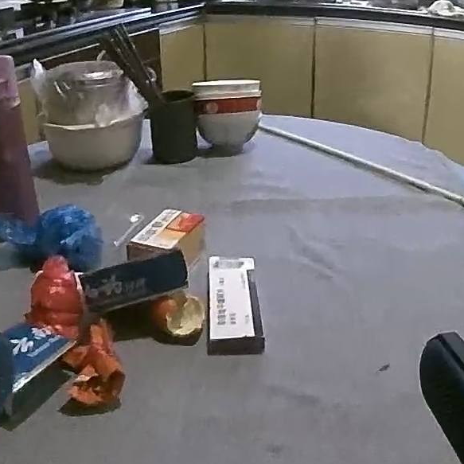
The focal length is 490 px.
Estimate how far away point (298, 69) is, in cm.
175.4
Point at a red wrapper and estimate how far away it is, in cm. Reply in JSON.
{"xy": [95, 368], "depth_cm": 35.7}
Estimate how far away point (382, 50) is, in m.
1.61
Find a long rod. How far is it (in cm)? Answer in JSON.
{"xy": [373, 166], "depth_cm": 73.9}
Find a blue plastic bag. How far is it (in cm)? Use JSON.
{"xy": [61, 234], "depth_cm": 48.6}
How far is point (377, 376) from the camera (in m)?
0.36
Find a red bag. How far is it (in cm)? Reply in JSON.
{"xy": [56, 292], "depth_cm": 39.4}
